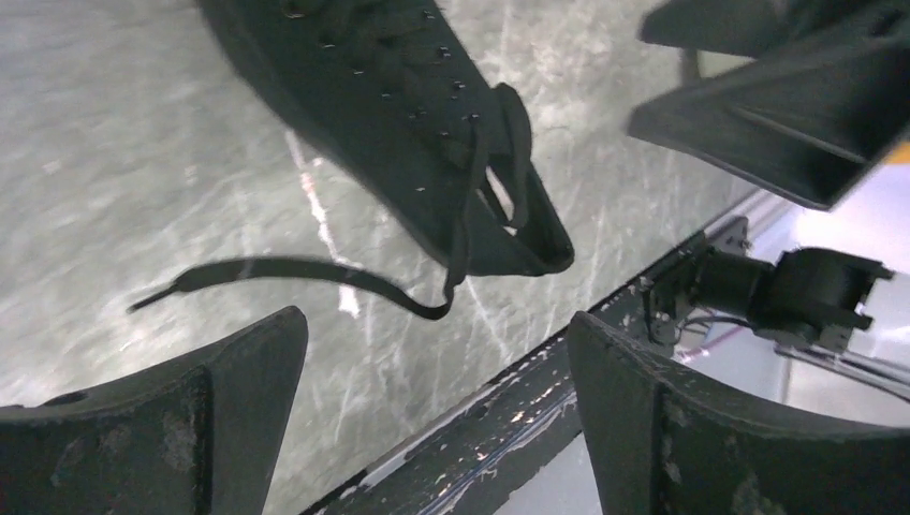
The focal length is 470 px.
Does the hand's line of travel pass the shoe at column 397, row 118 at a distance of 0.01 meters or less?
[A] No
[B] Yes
A
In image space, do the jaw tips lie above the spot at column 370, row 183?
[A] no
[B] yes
A
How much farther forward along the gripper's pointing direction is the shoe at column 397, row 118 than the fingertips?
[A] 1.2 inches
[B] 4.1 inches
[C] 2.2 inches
B
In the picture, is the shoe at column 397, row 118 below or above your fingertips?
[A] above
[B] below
A
